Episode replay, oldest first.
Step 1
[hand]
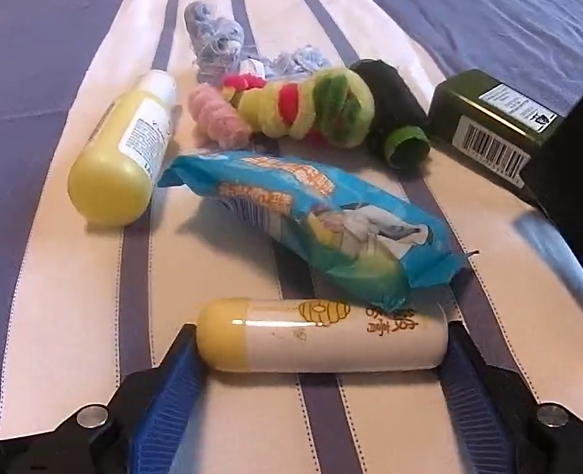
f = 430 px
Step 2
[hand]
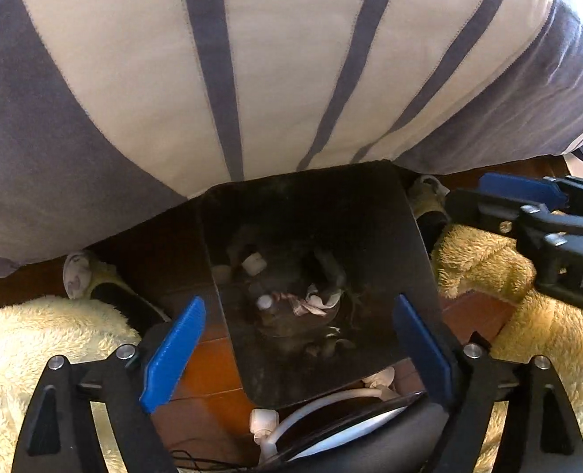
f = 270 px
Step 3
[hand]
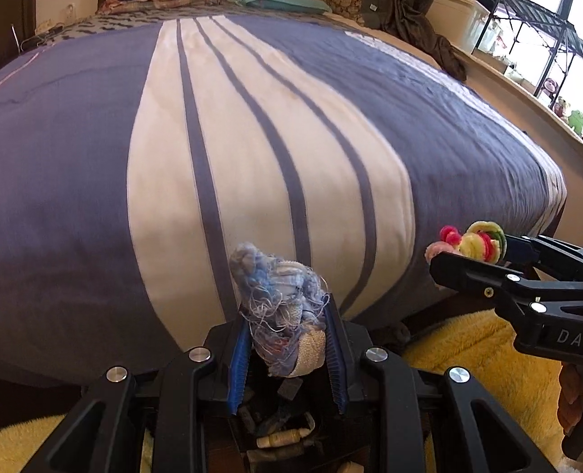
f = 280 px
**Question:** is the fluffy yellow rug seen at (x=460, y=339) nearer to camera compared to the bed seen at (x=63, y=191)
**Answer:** No.

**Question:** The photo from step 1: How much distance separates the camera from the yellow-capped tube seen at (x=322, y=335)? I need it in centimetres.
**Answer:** I'd say 10.7 cm.

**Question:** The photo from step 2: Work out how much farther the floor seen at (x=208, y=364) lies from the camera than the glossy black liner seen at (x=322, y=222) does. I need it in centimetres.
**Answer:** It's 18.2 cm farther away.

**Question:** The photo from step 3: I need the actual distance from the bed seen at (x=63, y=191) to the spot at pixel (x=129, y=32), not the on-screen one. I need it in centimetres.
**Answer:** Just about 68.9 cm.

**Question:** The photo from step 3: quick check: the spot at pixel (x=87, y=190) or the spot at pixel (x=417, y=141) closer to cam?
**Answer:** The spot at pixel (x=87, y=190) is nearer.

